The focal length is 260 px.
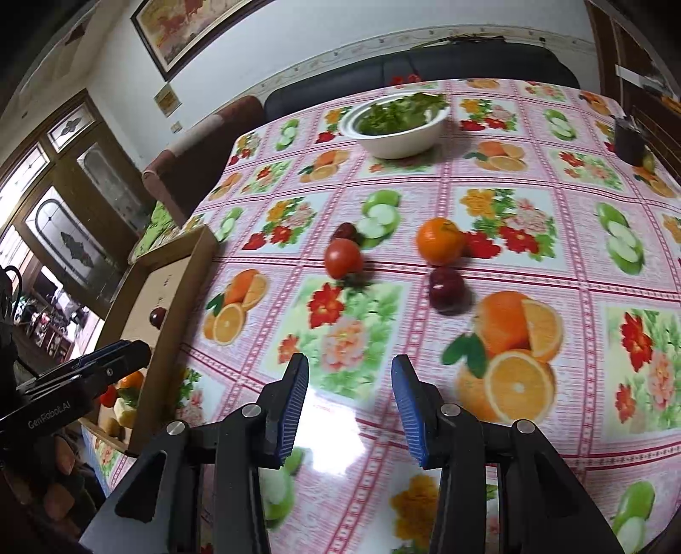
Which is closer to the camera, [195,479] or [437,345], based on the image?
[195,479]

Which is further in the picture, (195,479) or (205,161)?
(205,161)

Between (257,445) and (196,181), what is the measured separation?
1530 mm

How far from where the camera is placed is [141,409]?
163 mm

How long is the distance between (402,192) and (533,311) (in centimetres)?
17.6

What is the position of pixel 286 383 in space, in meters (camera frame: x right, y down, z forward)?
(-0.023, 0.033, 0.090)

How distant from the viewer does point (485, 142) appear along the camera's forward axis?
26.7cm

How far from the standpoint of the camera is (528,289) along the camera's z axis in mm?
151

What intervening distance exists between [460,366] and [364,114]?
35.1 centimetres

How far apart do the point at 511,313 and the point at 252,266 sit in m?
0.251

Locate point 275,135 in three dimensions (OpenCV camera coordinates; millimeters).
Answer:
(-150, -325, 456)

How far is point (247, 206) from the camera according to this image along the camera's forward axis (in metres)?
0.371

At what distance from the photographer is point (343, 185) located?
0.990 ft

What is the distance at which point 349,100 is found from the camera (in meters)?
0.399

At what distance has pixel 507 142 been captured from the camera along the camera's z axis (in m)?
0.254

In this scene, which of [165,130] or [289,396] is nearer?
[289,396]

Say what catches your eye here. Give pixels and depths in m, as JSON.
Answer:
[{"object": "dark plum-like fruit", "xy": [446, 287], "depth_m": 0.155}, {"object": "loose orange", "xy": [439, 240], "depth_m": 0.171}, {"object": "red tomato", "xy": [342, 258], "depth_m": 0.194}]

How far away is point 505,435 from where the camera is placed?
0.211 ft
